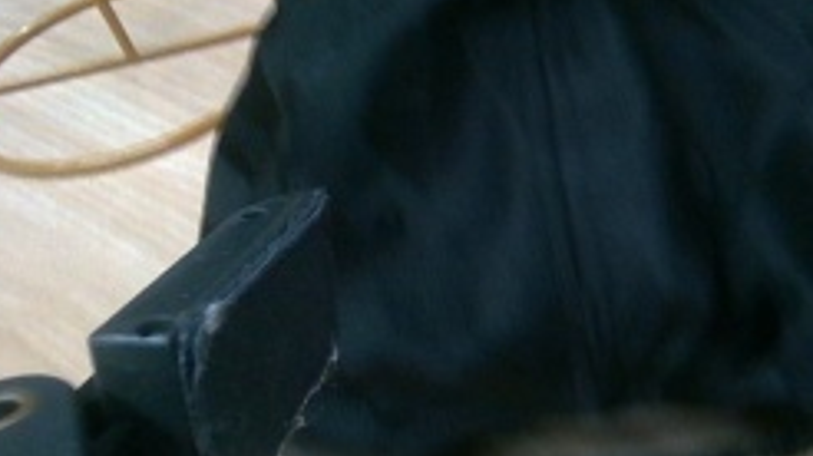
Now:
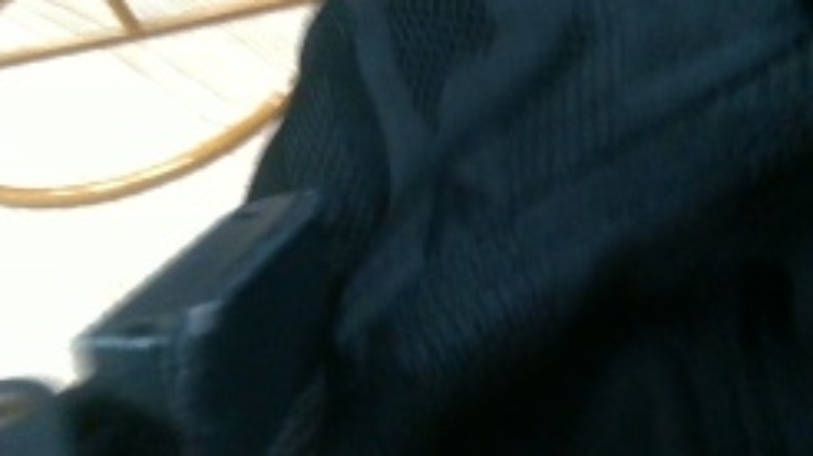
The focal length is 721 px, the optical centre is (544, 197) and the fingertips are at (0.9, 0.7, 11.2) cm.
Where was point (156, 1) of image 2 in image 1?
[147, 37]
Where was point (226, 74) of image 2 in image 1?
[205, 81]
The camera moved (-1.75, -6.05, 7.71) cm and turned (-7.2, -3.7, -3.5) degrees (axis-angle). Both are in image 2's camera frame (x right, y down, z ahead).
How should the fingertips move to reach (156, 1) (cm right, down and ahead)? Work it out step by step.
Same point in image 1: (147, 37)
Lens distortion: small
With the camera's turn undone = (147, 37) rotated by (7.2, 3.7, 3.5) degrees = (205, -77)
Parallax in y = -77 - 1 = -78 px
Pixels from centre = -77 - 197 = -274 px
Depth = (focal length * move down - pixels from centre * move ahead) / parallax = (721 * (-6.05) - (-274) * 7.71) / (-78) = (-4362.05 - (-2112.54)) / (-78) = -2249.51 / (-78) = 28.8 cm
Right of the camera = (x - centre x) * depth / focal length = (156 - 544) * 28.8 / 721 = -15.5 cm
Down from the camera = (y - centre y) * depth / focal length = (1 - 197) * 28.8 / 721 = -7.8 cm
Offset = (right, down, depth) - fingertips = (-15.5, -7.8, 28.8) - (0.9, 0.7, 11.2) = (-16.4, -8.5, 17.6) cm
Would the fingertips close on that exact spot? no
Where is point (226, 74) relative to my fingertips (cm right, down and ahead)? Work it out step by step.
Same point in image 1: (205, 81)
Lens distortion: small
With the camera's turn undone = (205, 81) rotated by (7.2, 3.7, 3.5) degrees = (262, -29)
Parallax in y = -29 - 74 = -103 px
Pixels from centre = -29 - 197 = -226 px
Depth = (focal length * move down - pixels from centre * move ahead) / parallax = (721 * (-6.05) - (-226) * 7.71) / (-103) = (-4362.05 - (-1742.46)) / (-103) = -2619.59 / (-103) = 25.4 cm
Right of the camera = (x - centre x) * depth / focal length = (226 - 544) * 25.4 / 721 = -11.2 cm
Down from the camera = (y - centre y) * depth / focal length = (74 - 197) * 25.4 / 721 = -4.3 cm
Offset = (right, down, depth) - fingertips = (-11.2, -4.3, 25.4) - (0.9, 0.7, 11.2) = (-12.1, -5.0, 14.2) cm
Would the fingertips close on that exact spot? no
